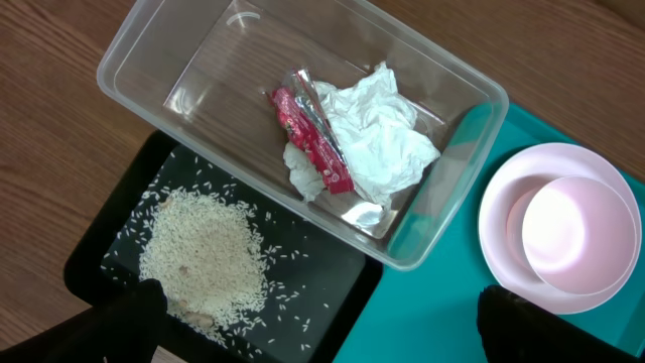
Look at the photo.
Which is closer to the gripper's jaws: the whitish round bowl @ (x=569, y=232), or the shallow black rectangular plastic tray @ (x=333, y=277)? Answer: the shallow black rectangular plastic tray
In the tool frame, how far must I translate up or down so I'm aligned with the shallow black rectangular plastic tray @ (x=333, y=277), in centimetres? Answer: down by 18.1 cm
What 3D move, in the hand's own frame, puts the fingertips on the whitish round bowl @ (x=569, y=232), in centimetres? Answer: right by 28.2 cm; down by 14.3 cm; forward by 23.9 cm
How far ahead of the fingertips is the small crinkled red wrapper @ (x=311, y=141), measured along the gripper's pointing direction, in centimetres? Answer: 23.8 cm
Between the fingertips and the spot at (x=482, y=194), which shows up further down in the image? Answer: the fingertips
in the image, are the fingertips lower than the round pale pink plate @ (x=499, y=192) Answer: yes
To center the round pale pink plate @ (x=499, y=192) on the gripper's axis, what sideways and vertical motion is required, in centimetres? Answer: right by 19.8 cm; down by 9.9 cm
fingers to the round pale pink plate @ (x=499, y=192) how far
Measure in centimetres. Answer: 33.8 cm
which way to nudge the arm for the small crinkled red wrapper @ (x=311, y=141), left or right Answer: left
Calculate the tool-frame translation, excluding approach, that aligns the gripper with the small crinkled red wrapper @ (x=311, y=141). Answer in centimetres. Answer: left by 1.2 cm; down by 3.4 cm
